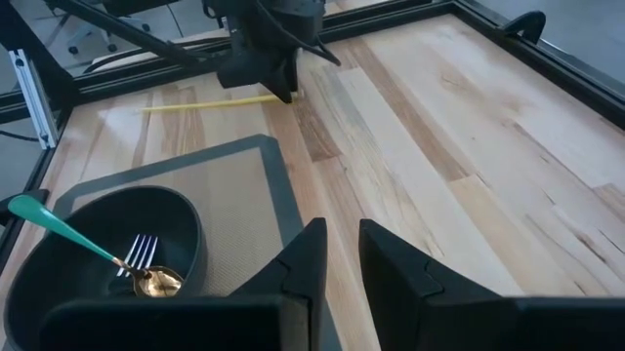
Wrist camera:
The TCP must translate sideways to align with the fork seen at (142, 253), by 18 centimetres left.
For the fingers to line up with the green-handled utensil seen at (59, 229), the hand should shift 23 centimetres left.
The fork seen at (142, 253) appears at a camera distance of 31 centimetres.
To be aimed dead at the fork seen at (142, 253), I should move in my camera view down.
The z-distance from the camera to the green-handled utensil seen at (59, 229) is 27 centimetres.
